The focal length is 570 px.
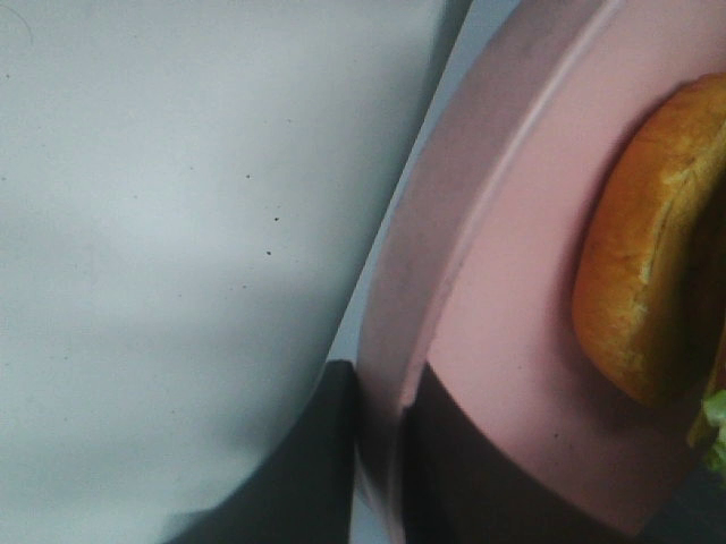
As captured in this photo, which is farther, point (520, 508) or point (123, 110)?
point (123, 110)

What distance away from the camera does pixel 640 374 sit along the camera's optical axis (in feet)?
0.509

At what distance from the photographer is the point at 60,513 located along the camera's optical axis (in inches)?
7.47

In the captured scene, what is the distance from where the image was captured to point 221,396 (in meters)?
0.217

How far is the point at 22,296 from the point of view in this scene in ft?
0.555

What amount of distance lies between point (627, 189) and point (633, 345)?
0.041m

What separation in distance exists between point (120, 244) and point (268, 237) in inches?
2.10

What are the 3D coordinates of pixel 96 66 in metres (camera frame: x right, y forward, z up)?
(-0.079, 0.169, 0.054)

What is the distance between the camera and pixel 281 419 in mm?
242

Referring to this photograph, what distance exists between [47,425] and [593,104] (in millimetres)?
183

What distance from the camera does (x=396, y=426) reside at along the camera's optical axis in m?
0.091

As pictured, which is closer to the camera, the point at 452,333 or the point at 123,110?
the point at 452,333

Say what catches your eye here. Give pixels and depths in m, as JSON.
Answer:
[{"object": "burger", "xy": [647, 261], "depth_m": 0.144}, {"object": "plate", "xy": [512, 283], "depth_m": 0.144}]

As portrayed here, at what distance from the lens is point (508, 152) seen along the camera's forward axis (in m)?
0.076

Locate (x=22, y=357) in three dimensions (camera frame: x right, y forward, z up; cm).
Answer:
(-10.2, 17.2, -3.2)

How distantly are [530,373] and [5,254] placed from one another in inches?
6.06

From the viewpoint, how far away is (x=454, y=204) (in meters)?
0.082
